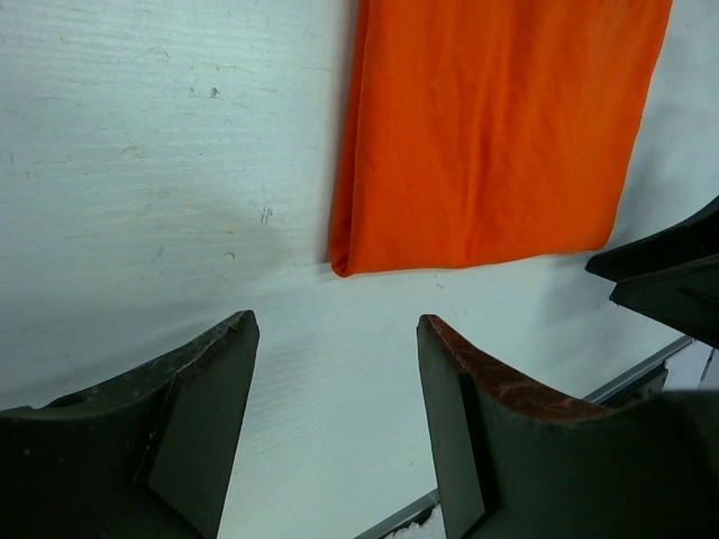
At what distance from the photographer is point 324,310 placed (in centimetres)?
19.7

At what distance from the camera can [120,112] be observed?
0.128 m

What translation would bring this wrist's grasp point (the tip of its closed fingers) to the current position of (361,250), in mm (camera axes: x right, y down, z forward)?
(9, -26, 28)

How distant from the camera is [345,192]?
7.07 inches

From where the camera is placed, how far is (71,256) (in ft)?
0.433

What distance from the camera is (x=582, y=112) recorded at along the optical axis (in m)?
0.240

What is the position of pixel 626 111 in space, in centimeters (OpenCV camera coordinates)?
(16.9, -10.0, 26.8)

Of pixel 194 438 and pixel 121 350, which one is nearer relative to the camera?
pixel 194 438

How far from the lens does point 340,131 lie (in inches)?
6.83

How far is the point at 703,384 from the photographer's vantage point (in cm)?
67.6

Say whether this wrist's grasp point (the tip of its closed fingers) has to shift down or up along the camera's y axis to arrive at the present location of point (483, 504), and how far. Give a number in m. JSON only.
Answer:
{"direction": "down", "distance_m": 0.022}

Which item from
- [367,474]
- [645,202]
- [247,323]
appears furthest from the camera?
[645,202]

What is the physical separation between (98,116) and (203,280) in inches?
2.43

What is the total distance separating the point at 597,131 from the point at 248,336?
0.768ft

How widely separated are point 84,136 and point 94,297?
0.049 meters

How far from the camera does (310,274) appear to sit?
0.186m

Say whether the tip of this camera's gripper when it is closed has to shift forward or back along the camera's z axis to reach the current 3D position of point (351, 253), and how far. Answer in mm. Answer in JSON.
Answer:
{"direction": "forward", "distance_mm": 28}

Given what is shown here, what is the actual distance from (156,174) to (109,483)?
10.1 cm

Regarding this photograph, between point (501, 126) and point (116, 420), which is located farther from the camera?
point (501, 126)

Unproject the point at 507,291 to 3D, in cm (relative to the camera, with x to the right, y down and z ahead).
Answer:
(10.0, 1.1, 28.1)

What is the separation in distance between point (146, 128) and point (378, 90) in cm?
8.2

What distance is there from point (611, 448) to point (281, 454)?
0.189m

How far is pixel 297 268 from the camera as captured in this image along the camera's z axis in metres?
0.182

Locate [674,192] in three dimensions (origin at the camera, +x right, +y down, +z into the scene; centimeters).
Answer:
(29.3, -7.4, 39.5)

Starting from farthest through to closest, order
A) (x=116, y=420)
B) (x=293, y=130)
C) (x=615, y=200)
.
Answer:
(x=615, y=200) > (x=293, y=130) > (x=116, y=420)

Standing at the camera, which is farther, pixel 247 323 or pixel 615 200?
pixel 615 200

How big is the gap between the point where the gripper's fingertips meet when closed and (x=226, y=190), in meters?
0.060
